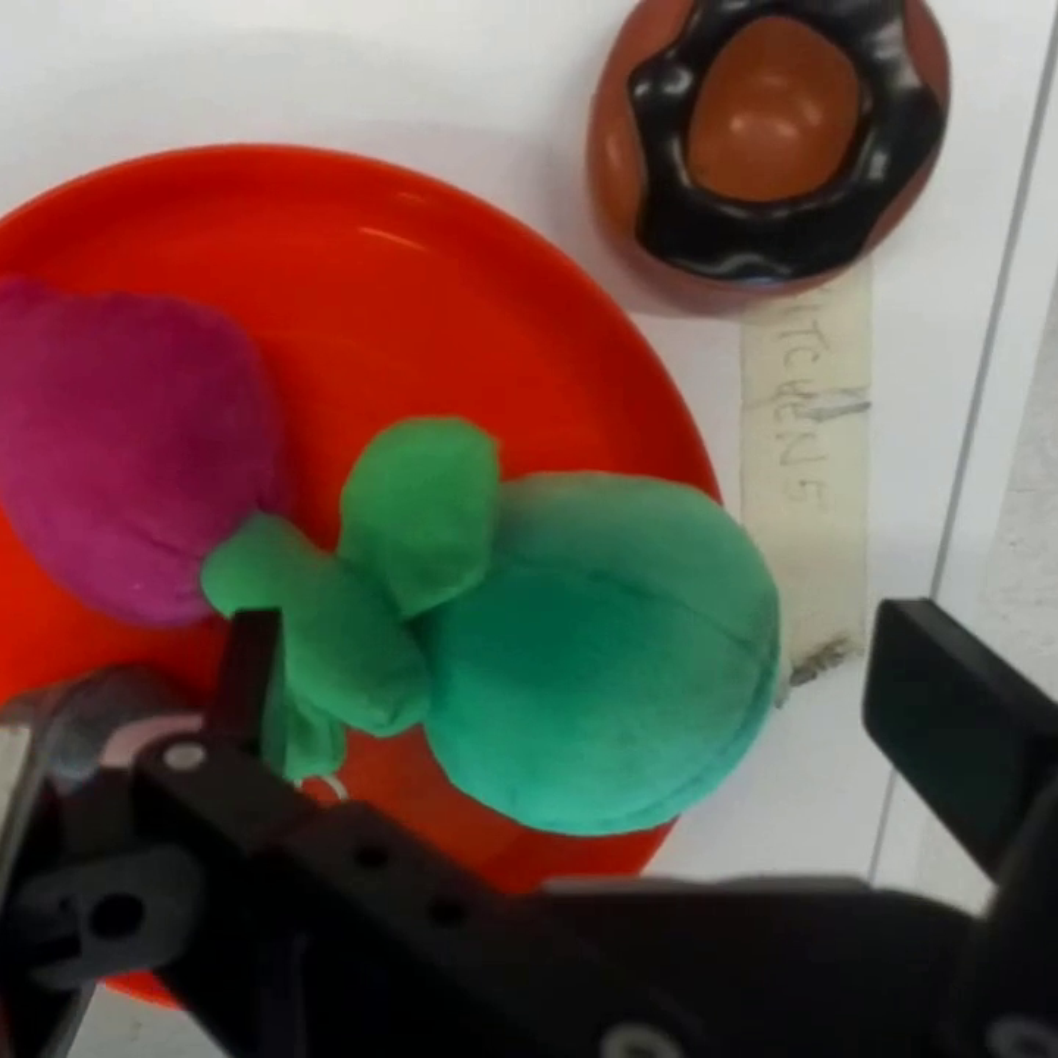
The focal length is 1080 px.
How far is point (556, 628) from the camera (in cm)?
17.2
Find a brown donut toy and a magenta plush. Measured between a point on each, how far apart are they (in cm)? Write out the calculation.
Brown donut toy: at (667, 219), depth ≈ 18.9 cm
Magenta plush: at (124, 448), depth ≈ 18.6 cm
Offset in the image plane ≈ 10.3 cm
Depth offset = 18.9 - 18.6 = 0.3 cm
Total distance = sqrt(offset in the image plane^2 + depth offset^2) = sqrt(10.3^2 + 0.3^2) = 10.3 cm
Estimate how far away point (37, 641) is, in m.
0.242
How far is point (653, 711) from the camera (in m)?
0.169
